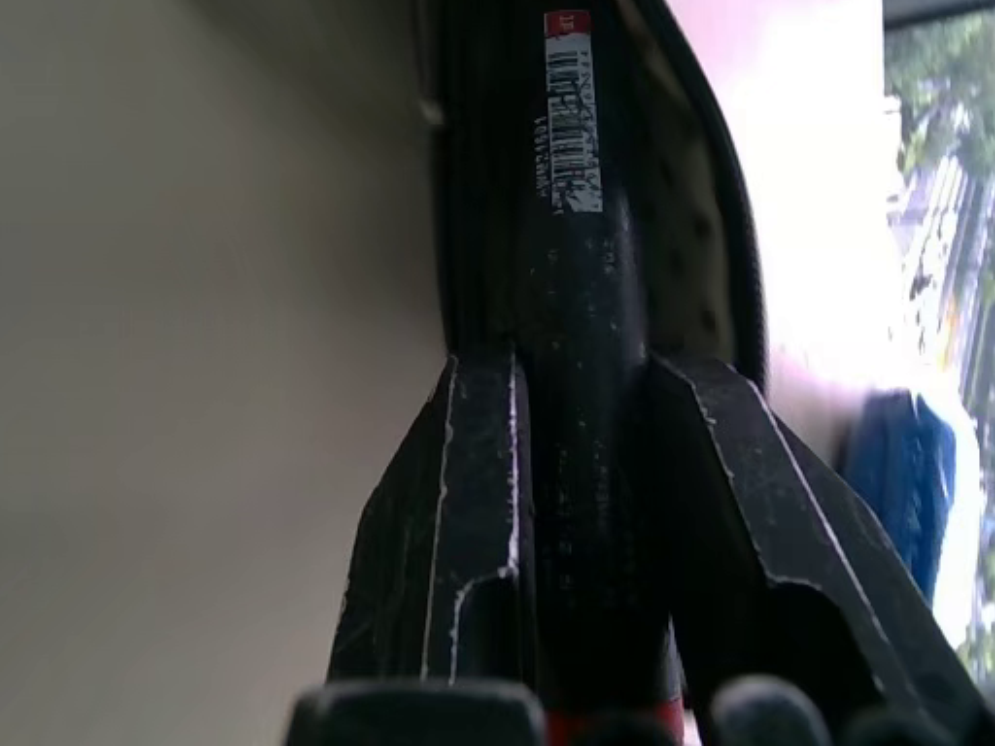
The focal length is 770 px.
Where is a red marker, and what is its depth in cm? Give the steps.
Location: (568, 203)
Edge pixels: (523, 360), (645, 353)
Span in the image = √((645 - 523)² + (360 - 353)²) = 122 px
Real span ≈ 1.5 cm
Distance from the camera = focal length × real span / span in the image = 770 × 1.5 / 122 = 9.5 cm
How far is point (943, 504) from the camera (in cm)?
39.9
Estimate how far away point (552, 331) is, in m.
0.093
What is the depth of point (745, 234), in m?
0.113
